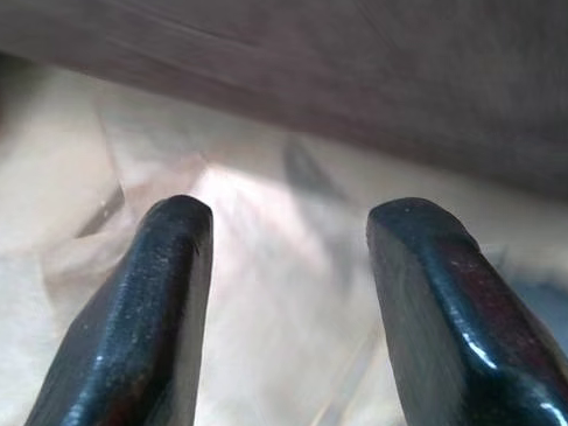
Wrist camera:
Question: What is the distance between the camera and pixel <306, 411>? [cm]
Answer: 63.4 cm.

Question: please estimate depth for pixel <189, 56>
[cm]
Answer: 29.5 cm.

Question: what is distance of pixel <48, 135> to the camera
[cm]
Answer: 73.7 cm.

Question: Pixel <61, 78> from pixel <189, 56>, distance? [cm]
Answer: 56.4 cm.

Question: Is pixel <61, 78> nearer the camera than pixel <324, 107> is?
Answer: No.

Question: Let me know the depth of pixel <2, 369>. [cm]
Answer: 68.7 cm.

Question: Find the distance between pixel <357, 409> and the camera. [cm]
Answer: 62.7 cm.

